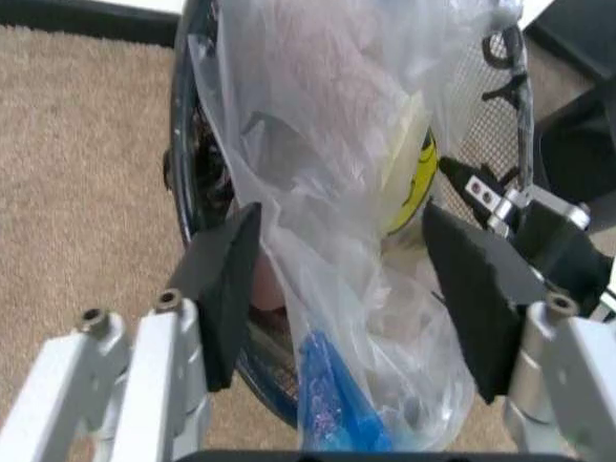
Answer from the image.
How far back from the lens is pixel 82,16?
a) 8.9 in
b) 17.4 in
b) 17.4 in
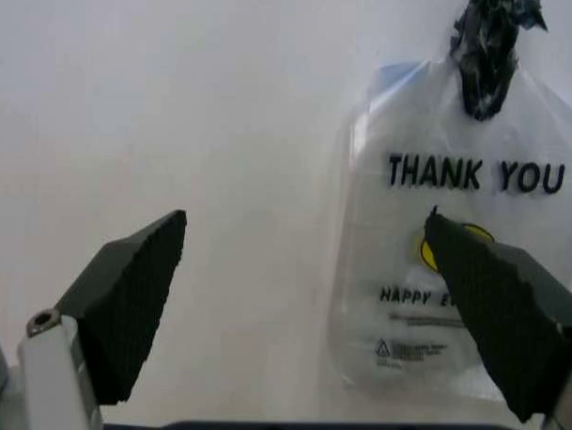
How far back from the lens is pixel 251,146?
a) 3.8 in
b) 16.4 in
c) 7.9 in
b) 16.4 in
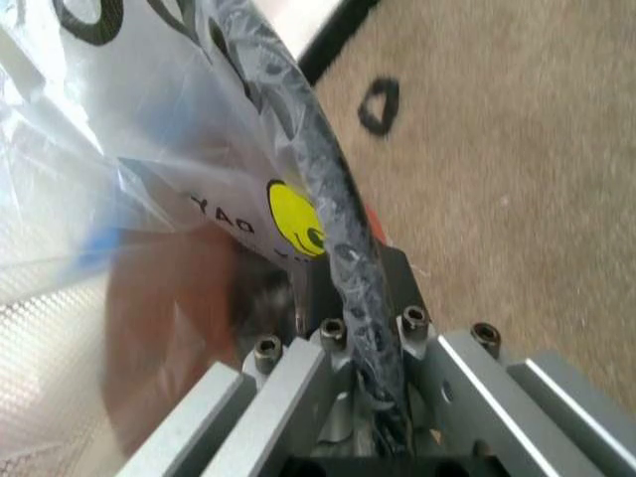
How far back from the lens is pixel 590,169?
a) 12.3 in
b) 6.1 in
a) 12.3 in
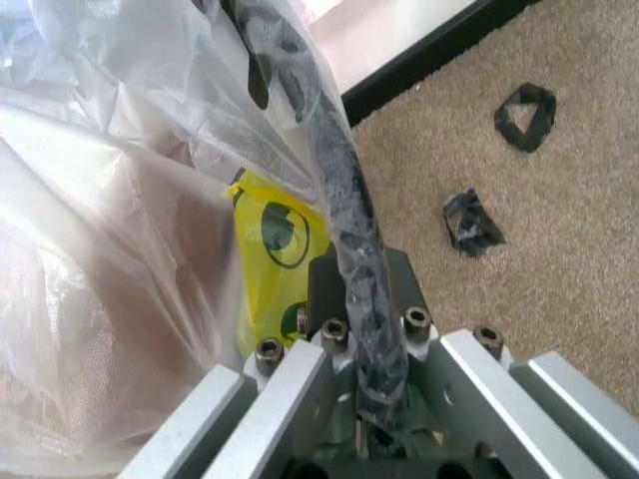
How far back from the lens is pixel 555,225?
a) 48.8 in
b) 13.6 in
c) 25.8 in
b) 13.6 in
